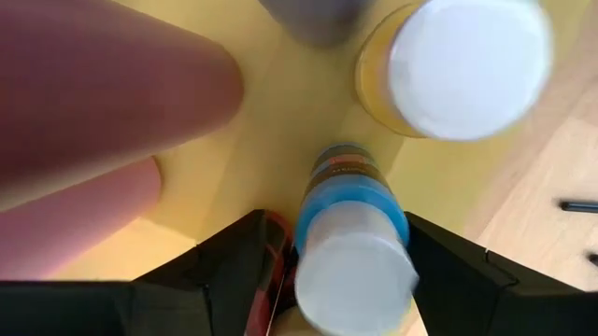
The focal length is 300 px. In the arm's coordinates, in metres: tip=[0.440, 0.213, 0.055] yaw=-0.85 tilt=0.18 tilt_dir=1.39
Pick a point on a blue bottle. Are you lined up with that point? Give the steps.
Blue bottle: pixel (350, 233)
Going straight down, the gripper lands at: (330, 224)
Gap right in the picture ≈ 0.005 m
Gap up in the picture ≈ 0.015 m (measured in the arm's xy plane; from this camera angle, the point appears below the landing spot)
Picture right, in the arm's axes = (cos(yaw), sin(yaw)) = (cos(-0.85), sin(-0.85)) = (0.660, -0.751)
Picture up, in the arm's axes = (-sin(yaw), cos(yaw)) = (0.751, 0.660)
Move = gap right * picture right + gap up * picture up = 0.005 * (0.660, -0.751) + 0.015 * (0.751, 0.660) = (0.015, 0.006) m
New position = tip + move = (0.440, 0.213) + (0.015, 0.006) = (0.455, 0.219) m
Distance to move = sqrt(0.015^2 + 0.006^2) = 0.016 m
Lined up (within 0.02 m)? 0.016 < 0.02, so yes
